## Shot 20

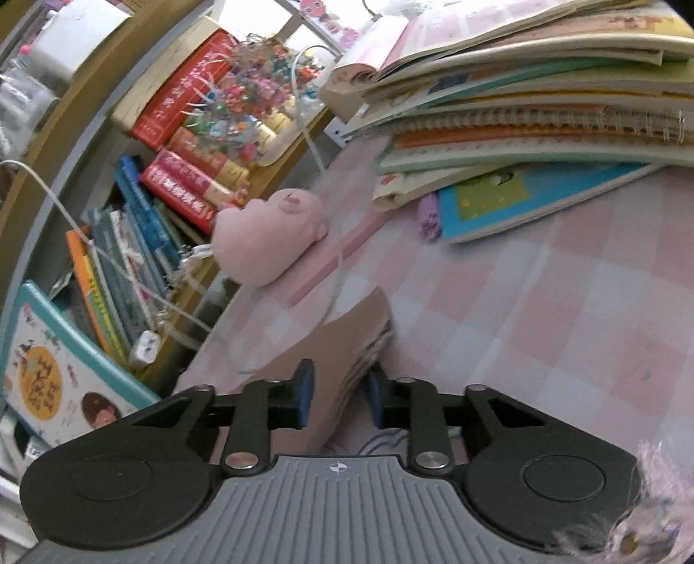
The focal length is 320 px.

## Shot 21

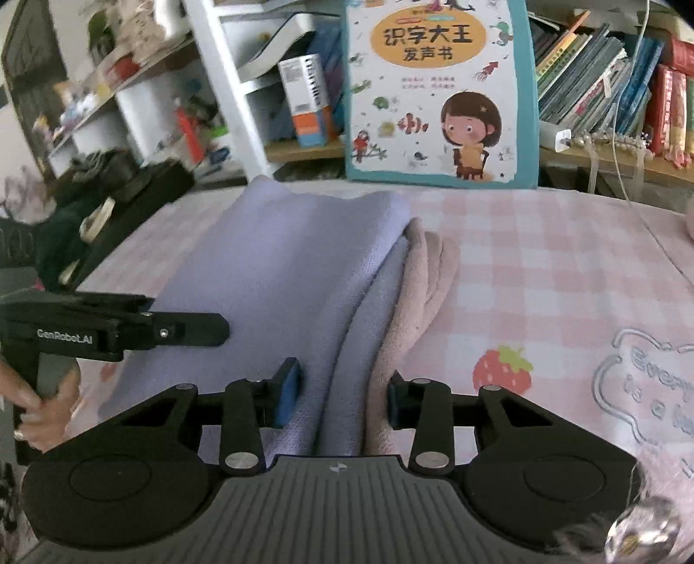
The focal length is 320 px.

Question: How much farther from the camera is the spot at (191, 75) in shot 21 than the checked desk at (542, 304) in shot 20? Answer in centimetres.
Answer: 59.3 cm

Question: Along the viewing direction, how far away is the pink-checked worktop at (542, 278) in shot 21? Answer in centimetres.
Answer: Approximately 21.8 cm

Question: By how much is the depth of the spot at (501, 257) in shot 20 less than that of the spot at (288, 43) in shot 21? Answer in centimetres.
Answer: 21.6 cm

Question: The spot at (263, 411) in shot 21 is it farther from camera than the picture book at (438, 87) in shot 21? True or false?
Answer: False

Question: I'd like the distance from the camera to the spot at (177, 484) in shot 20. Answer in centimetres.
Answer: Approximately 4.5 cm

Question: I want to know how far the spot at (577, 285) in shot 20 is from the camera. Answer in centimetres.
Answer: Approximately 10.8 cm

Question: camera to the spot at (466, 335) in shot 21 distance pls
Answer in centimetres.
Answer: Approximately 20.1 cm

